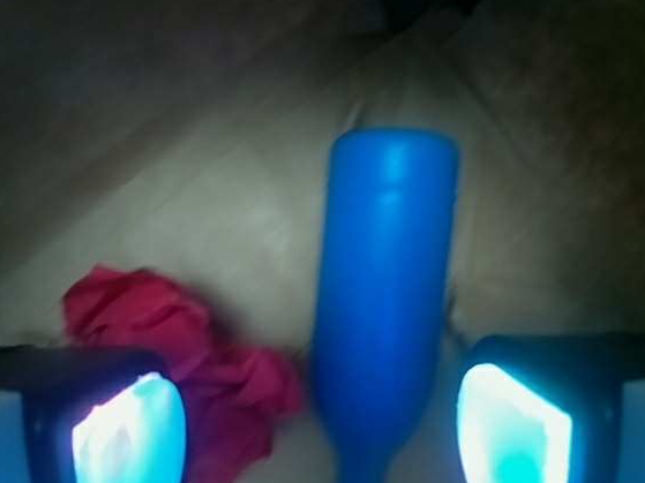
Say the depth of the red ruffled cloth seen at column 180, row 359. Use centimetres.
Answer: 8.0 cm
Distance of the spot at column 319, row 454 from the lens in centimetres?
Answer: 10.7 cm
Is the blue bottle seen at column 384, row 303 out past 5 cm from the camera? Yes or no?
Answer: yes
Please compute the straight-line distance between the red ruffled cloth seen at column 180, row 359 and the blue bottle seen at column 384, row 303. Use centimetres.
Answer: 4.7 cm
I'm trying to figure out if the spot at column 42, row 236 or the spot at column 154, row 330 is closer to the camera. Which?
Answer: the spot at column 154, row 330
how far away is the spot at column 420, row 200 from the camera in this shot
Use centimetres.
Answer: 8.7 cm
Can you tell me which is farther away, the spot at column 503, row 273 or the spot at column 52, row 27?
Answer: the spot at column 503, row 273
Looking at this photo, what's the depth of the spot at column 30, row 168 in centimetres?
Answer: 9.6 cm
